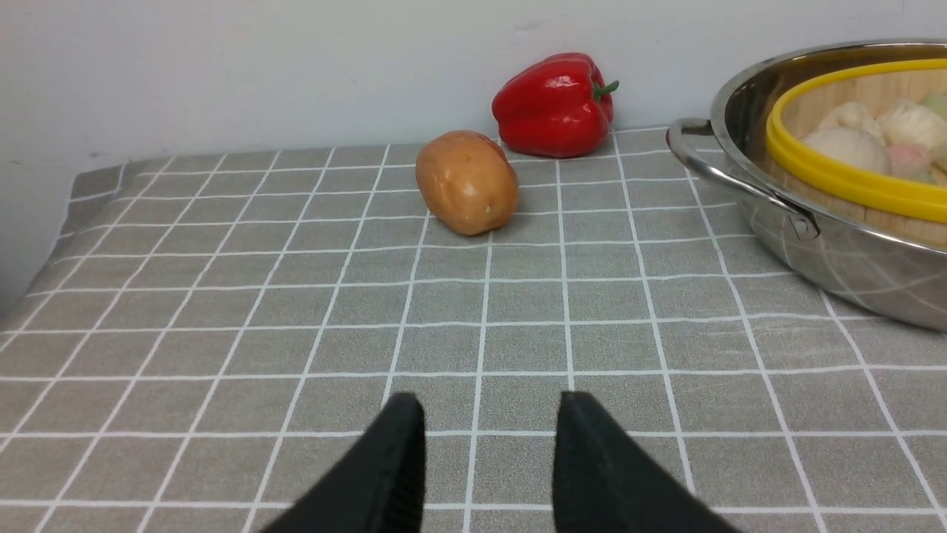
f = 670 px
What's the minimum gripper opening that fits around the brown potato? That'd be about 6.0 cm.
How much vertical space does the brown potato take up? It stands 5.5 cm high.
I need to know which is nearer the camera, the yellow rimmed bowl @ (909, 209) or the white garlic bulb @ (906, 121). It's the yellow rimmed bowl.
